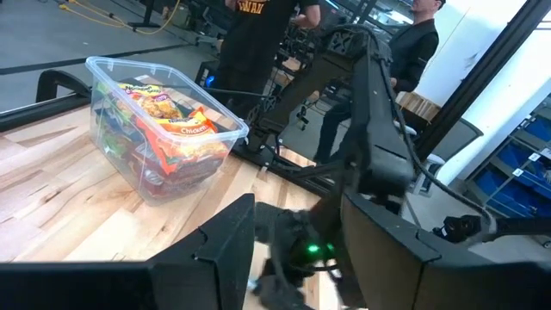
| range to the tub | 0.378 meters |
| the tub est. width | 0.262 meters |
